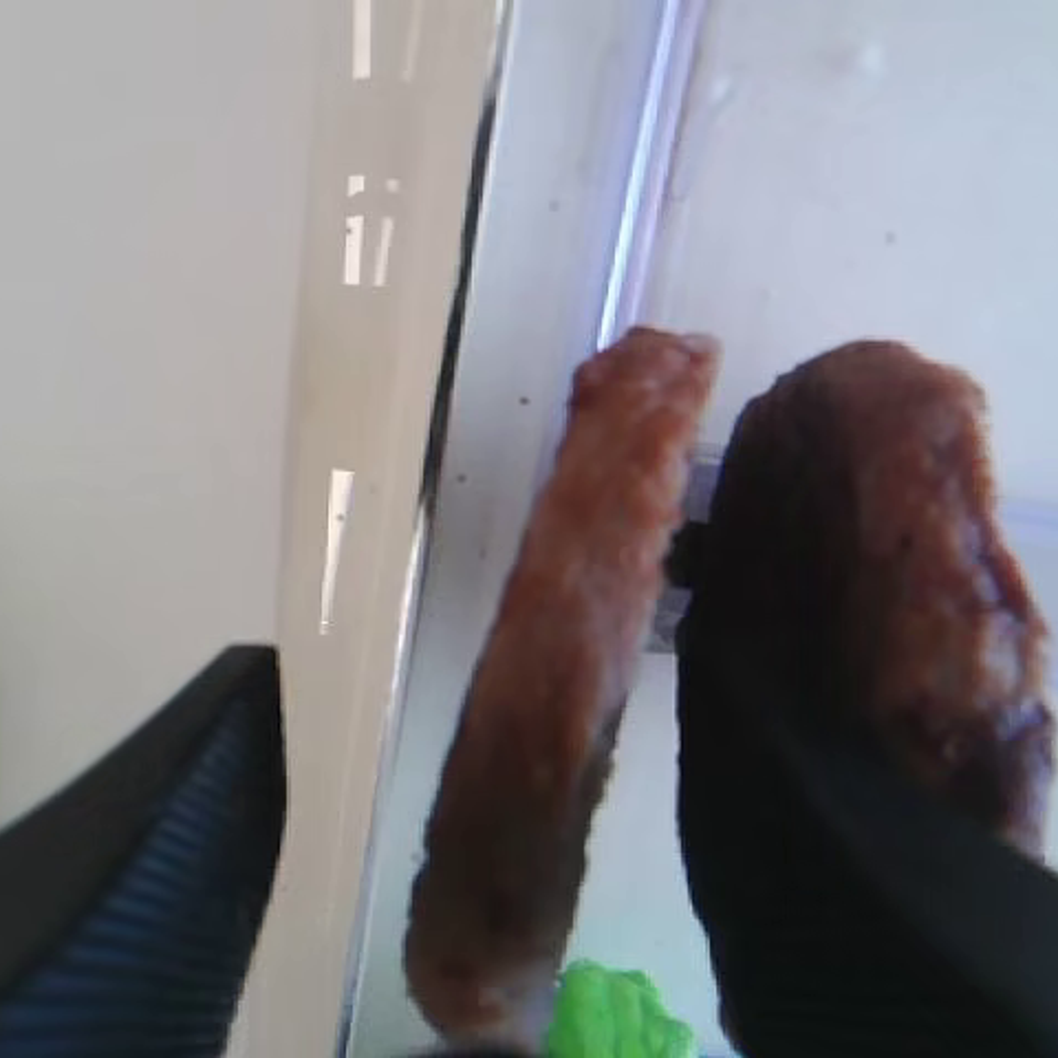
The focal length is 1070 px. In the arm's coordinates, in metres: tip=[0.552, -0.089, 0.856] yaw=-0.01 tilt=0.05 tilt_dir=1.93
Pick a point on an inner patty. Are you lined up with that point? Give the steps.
Inner patty: at (545, 706)
Where the gripper would land: (480, 714)
Error right in the image ~ 0.006 m
Error up in the image ~ 0.014 m
Image right, in the arm's axes = (cos(yaw), sin(yaw)) = (cos(-0.01), sin(-0.01)) = (1.000, -0.010)
Image up, in the arm's axes = (-sin(yaw), cos(yaw)) = (0.010, 1.000)
Move = error right * image right + error up * image up = 0.006 * (1.000, -0.010) + 0.014 * (0.010, 1.000) = (0.006, 0.014) m
Goal = tip + move = (0.552, -0.089) + (0.006, 0.014) = (0.558, -0.075) m
Distance to move = sqrt(0.006**2 + 0.014**2) = 0.015 m
Lined up (within 0.02 m)? 0.015 < 0.02, so yes
